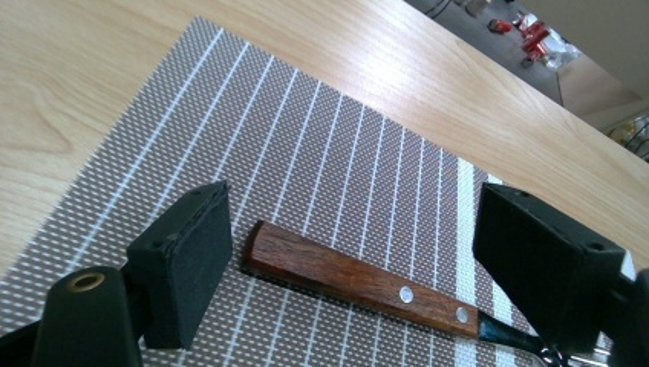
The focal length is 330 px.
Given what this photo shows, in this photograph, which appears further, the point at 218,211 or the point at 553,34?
the point at 553,34

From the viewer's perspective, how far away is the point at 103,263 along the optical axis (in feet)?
0.325

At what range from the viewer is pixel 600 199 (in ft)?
0.784

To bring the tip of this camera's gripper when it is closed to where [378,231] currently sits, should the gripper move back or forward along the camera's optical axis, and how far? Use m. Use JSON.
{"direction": "forward", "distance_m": 0.031}

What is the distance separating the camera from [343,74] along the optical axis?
17.9cm

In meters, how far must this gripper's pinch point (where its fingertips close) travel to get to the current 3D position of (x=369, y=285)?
0.031

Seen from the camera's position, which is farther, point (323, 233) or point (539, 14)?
point (539, 14)

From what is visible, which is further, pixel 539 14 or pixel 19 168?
pixel 539 14

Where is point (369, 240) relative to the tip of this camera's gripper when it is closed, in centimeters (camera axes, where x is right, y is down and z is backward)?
(1.0, 1.7, -2.8)

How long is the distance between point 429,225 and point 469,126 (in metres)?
0.084

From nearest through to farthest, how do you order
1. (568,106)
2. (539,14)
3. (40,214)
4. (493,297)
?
1. (40,214)
2. (493,297)
3. (539,14)
4. (568,106)

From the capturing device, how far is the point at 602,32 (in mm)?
1262

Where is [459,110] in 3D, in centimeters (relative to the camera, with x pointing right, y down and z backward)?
(8.6, -4.6, -20.9)

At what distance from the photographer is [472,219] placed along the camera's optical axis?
0.173 meters

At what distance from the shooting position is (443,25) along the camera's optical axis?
162.8cm

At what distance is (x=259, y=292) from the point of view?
0.114m

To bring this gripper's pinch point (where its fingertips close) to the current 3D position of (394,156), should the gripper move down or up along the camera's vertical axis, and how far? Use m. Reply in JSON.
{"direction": "up", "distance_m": 0.021}

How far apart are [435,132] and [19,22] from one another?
18.9 centimetres

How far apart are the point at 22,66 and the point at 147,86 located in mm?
38

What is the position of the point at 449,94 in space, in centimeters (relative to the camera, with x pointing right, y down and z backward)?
(8.0, -5.8, -21.3)

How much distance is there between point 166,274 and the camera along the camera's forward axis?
0.201 ft

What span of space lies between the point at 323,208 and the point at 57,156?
93 millimetres

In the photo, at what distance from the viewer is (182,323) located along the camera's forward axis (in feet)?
0.214

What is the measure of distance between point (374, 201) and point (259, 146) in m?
0.056

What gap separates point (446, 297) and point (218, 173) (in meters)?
0.101

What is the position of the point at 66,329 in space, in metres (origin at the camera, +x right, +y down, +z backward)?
(-0.038, 0.021, -0.048)

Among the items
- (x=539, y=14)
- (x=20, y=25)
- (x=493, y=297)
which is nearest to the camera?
(x=20, y=25)
